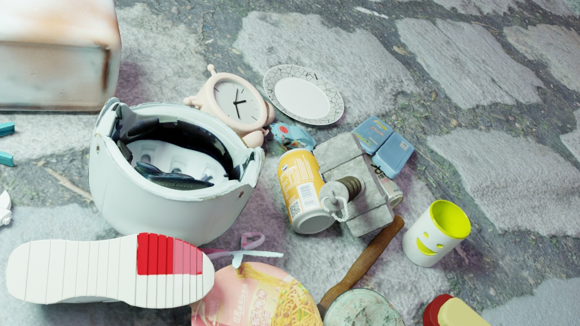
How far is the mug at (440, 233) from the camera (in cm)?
89.0
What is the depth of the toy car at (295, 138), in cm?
94.7
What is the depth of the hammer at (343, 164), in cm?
74.6
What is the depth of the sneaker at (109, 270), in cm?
62.2
